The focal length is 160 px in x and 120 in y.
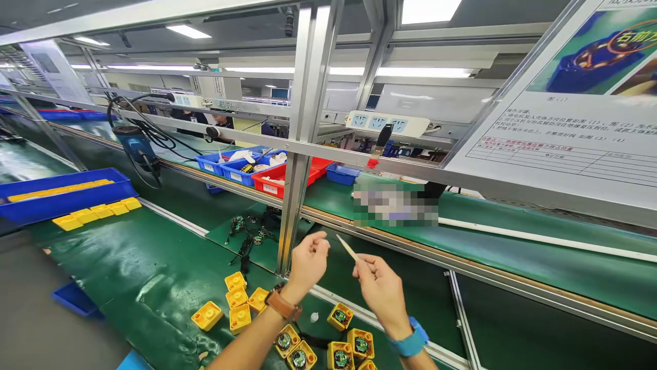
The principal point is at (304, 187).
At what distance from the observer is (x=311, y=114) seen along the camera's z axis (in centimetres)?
25.5

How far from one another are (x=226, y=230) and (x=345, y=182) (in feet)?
2.350

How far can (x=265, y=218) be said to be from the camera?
0.969m

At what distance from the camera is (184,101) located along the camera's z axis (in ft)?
1.945

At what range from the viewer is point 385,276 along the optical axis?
0.281 metres

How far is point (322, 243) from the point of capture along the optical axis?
0.342 m

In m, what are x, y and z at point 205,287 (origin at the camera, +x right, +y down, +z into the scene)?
(-0.393, 0.528, 0.636)

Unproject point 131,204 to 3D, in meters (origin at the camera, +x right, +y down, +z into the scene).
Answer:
(-1.125, 0.149, 1.040)

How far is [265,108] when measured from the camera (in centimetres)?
50.9

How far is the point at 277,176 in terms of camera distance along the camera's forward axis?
0.469 metres

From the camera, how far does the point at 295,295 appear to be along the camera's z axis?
0.913 feet

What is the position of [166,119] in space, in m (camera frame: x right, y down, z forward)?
(-0.359, -0.230, 0.416)

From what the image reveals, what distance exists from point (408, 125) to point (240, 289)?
0.846 metres

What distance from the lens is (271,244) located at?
0.782 metres
